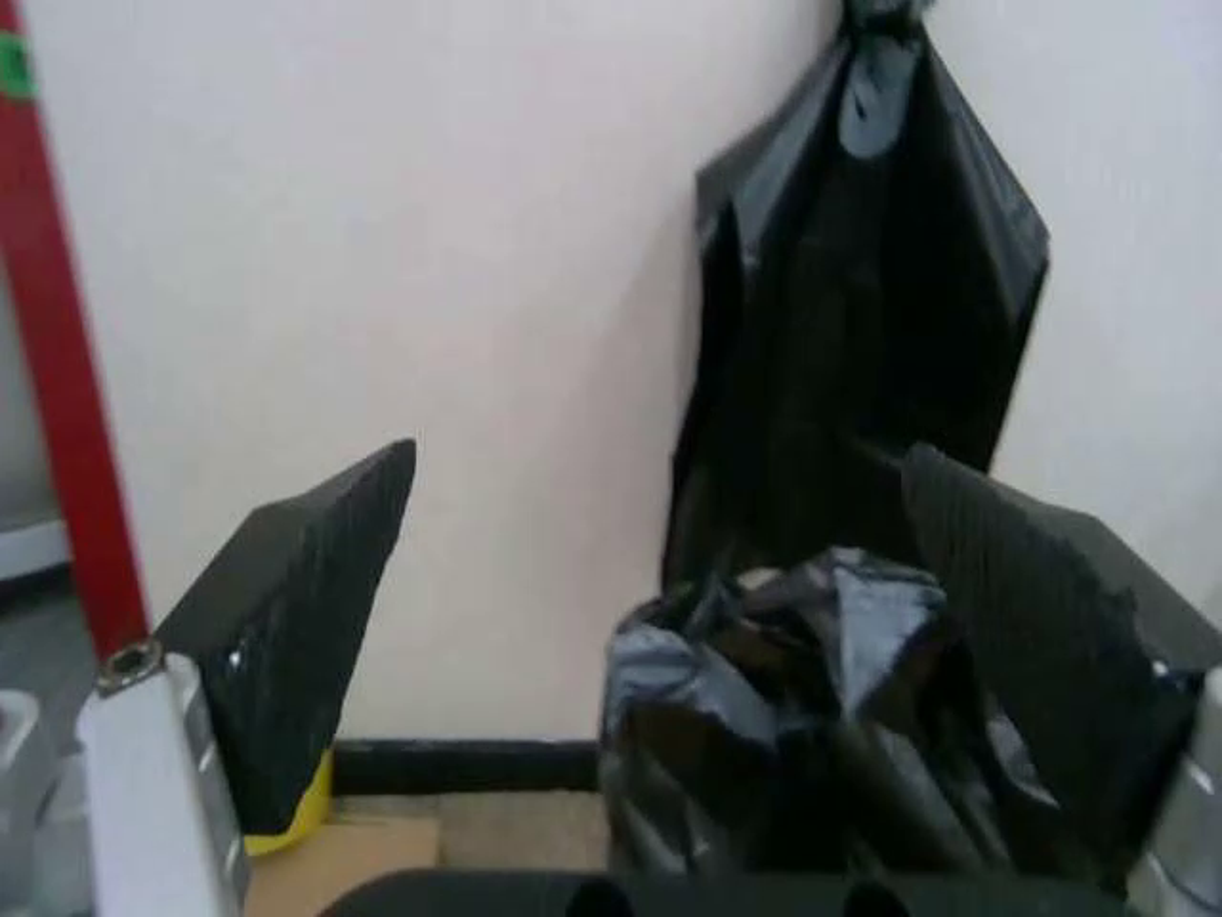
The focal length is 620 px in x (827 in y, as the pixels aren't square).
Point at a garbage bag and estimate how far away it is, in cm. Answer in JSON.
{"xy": [871, 237], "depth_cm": 48.5}
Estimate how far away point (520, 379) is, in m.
0.543
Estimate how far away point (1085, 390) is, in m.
0.562
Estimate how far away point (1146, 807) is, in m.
0.077
